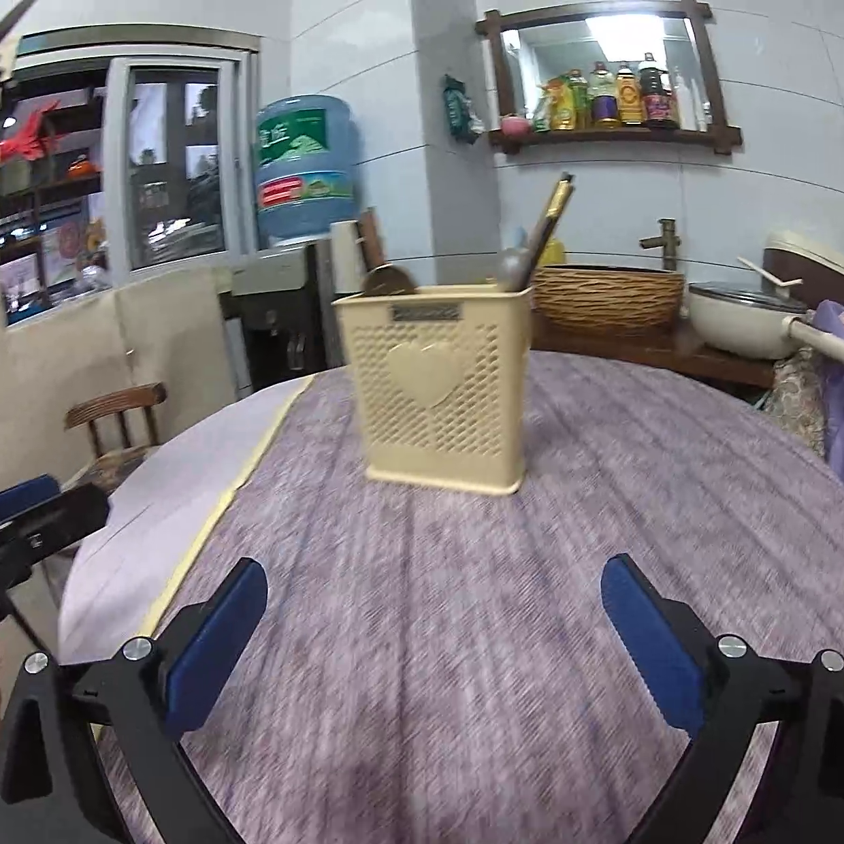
Operator: I'd like to know the width of the cream perforated utensil holder @ [437, 361]. [inches]
Robot: 5.1
Operator: Work out how far the woven basket @ [576, 296] is from the camera's viewpoint. [inches]
Robot: 31.5
Operator: What depth does the camera see the cream perforated utensil holder @ [437, 361] at? [inches]
Robot: 11.5
Operator: What is the direct line distance between the cream perforated utensil holder @ [437, 361] and the woven basket @ [576, 296]? [inches]
Robot: 25.0
